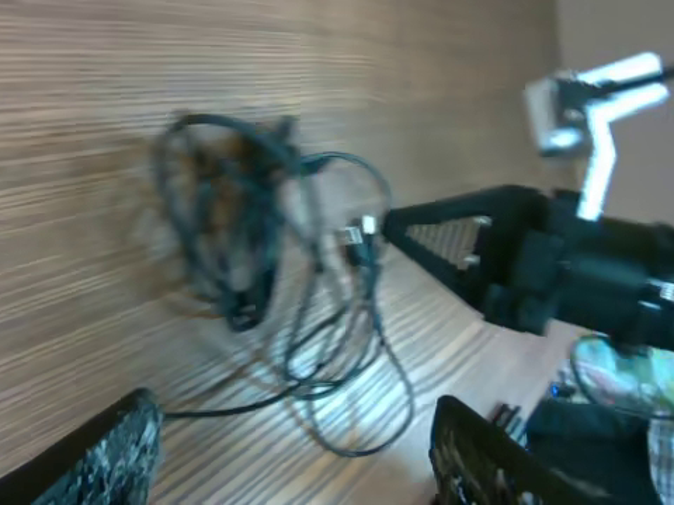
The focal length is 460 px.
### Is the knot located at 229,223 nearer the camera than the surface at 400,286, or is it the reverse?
the knot located at 229,223

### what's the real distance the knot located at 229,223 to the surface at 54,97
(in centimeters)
approx. 10.3 cm

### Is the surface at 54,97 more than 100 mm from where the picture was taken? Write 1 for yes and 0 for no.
1

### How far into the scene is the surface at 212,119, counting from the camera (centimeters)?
approx. 24.5 cm

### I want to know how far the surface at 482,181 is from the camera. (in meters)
approx. 0.498 m

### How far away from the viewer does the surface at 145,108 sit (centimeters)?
approx. 21.6 cm

